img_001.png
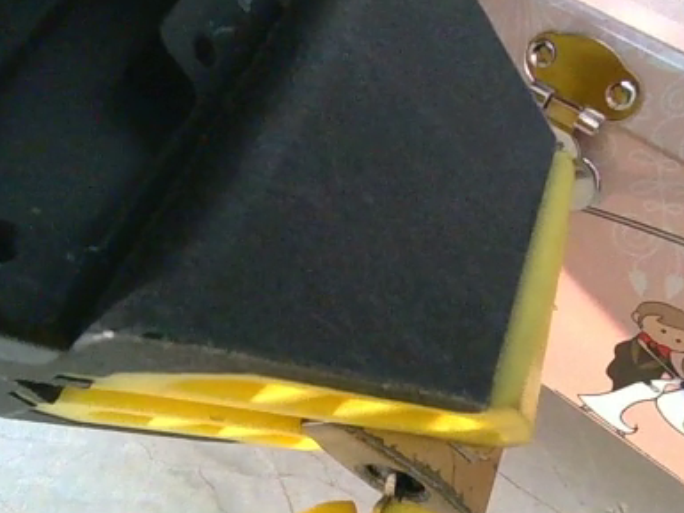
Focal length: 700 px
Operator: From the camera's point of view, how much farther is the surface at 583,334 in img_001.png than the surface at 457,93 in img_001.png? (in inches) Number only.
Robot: 3.4
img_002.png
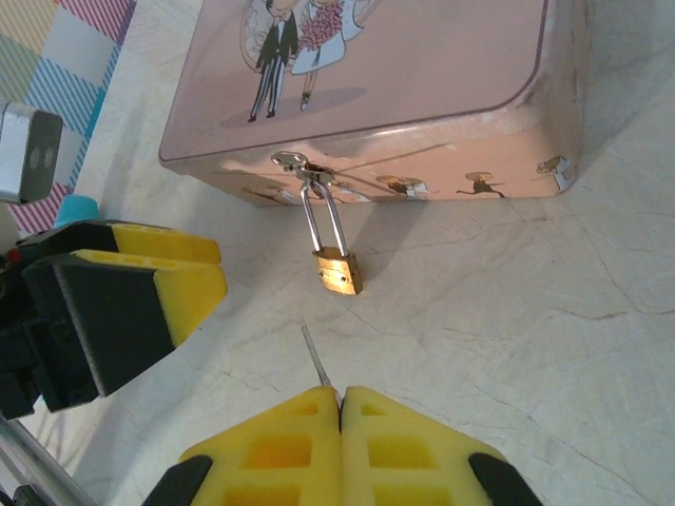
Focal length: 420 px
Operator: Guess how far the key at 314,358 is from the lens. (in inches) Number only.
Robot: 10.3
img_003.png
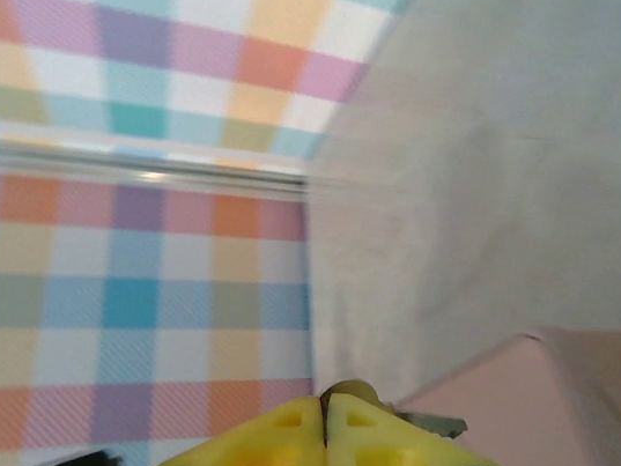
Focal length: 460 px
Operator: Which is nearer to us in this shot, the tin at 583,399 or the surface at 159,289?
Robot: tin at 583,399
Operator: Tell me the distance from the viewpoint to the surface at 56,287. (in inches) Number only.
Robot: 29.0
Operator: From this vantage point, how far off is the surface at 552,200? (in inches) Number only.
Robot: 11.9
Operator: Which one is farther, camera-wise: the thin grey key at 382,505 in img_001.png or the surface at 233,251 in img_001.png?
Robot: thin grey key at 382,505 in img_001.png
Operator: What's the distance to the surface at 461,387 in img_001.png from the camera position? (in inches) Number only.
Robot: 2.4
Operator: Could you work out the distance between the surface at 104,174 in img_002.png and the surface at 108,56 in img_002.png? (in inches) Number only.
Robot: 11.3
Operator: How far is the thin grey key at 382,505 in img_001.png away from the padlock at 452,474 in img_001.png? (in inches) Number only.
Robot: 0.4
